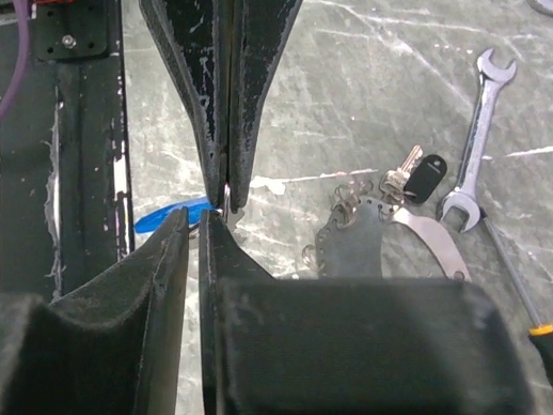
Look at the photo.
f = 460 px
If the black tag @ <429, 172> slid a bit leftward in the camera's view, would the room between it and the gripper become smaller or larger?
smaller
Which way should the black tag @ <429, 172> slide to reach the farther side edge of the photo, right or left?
left
